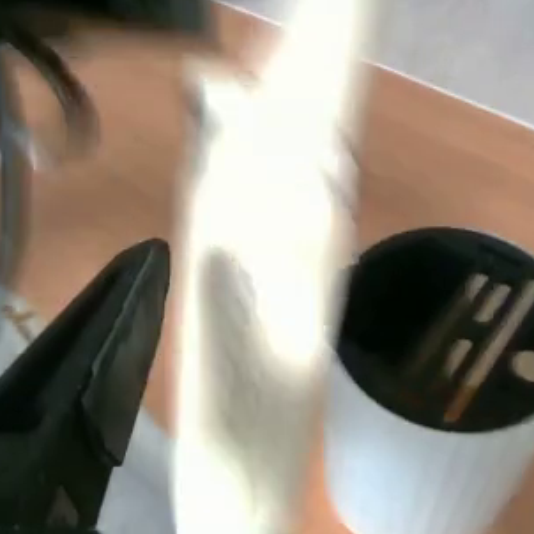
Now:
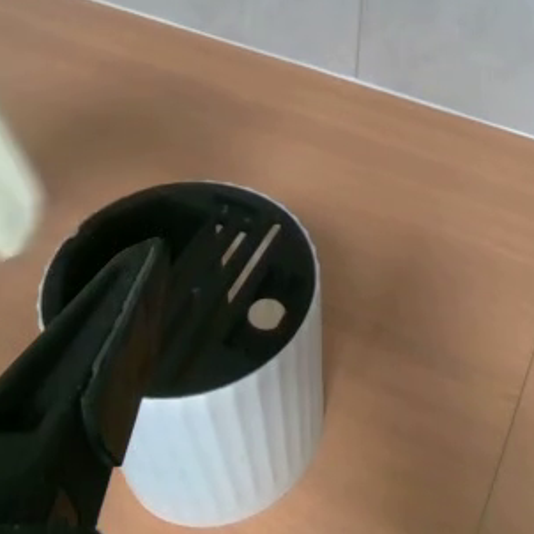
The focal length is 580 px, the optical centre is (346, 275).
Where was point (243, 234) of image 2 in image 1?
[506, 286]
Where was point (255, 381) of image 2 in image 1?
[519, 430]
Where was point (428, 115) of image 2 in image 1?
out of view
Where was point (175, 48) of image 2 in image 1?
[380, 90]
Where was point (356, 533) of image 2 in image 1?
out of view
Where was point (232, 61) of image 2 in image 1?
[433, 106]
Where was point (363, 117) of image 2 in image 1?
out of view
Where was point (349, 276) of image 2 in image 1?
out of view
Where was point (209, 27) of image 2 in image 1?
[415, 73]
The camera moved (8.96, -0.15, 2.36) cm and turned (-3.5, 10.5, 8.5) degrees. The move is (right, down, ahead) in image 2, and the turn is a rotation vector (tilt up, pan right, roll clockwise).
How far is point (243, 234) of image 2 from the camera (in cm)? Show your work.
In image 1: (506, 286)
Lens distortion: small
Without the rotation = (506, 286) rotated by (3.5, -10.5, -8.5) degrees = (394, 235)
Parallax in x = 394 - 243 = 151 px
Pixels from centre = 394 - 346 = 48 px
Depth = (focal length · move right - pixels from centre · move ahead) / parallax = (580 · 8.96 - 48 · 2.36) / 151 = (5196.8 - 113.28) / 151 = 5083.52 / 151 = 33.7 cm
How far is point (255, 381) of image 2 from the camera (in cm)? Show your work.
In image 1: (519, 430)
Lens distortion: small
Without the rotation = (519, 430) rotated by (3.5, -10.5, -8.5) degrees = (424, 369)
Parallax in x = 424 - 255 = 169 px
Pixels from centre = 424 - 346 = 78 px
Depth = (focal length · move right - pixels from centre · move ahead) / parallax = (580 · 8.96 - 78 · 2.36) / 169 = (5196.8 - 184.08) / 169 = 5012.72 / 169 = 29.7 cm
